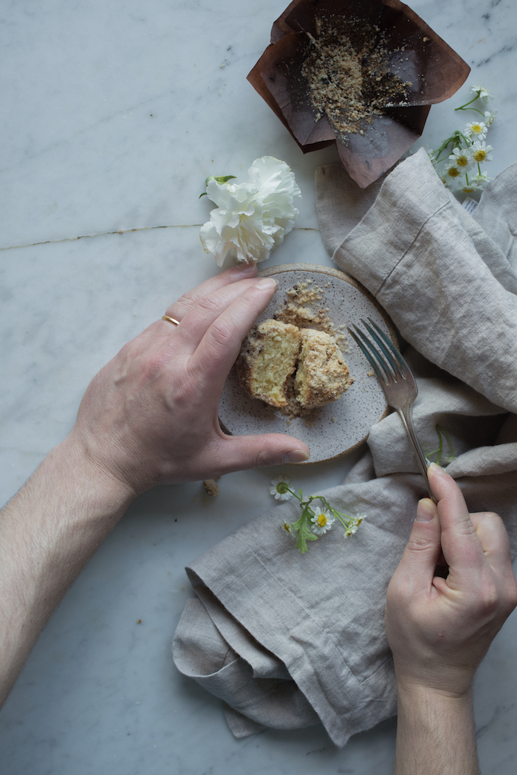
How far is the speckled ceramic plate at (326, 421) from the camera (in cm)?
77.8
